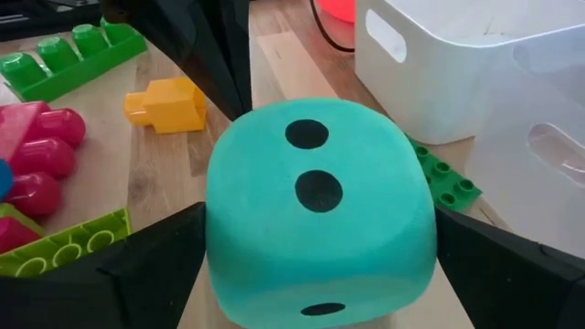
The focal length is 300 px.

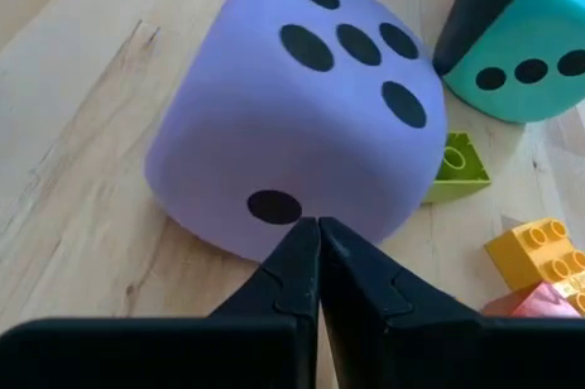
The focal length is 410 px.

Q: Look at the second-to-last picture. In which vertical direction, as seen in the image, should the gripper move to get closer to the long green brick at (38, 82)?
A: Up.
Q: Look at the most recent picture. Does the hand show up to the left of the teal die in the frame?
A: Yes.
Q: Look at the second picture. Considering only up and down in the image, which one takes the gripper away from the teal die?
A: Down.
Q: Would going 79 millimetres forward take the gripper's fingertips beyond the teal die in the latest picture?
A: No.
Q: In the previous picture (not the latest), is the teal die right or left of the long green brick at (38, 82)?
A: Right.
